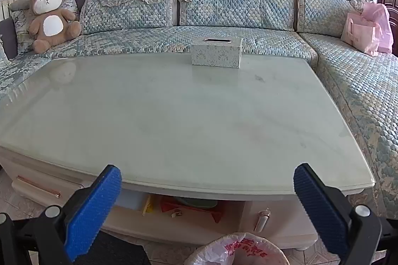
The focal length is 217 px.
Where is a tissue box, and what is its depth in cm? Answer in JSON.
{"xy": [217, 51], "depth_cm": 77.9}
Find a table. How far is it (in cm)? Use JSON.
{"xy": [175, 122], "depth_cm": 53.7}
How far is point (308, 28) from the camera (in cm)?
148.0
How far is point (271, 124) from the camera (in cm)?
51.9
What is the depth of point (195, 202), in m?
0.640
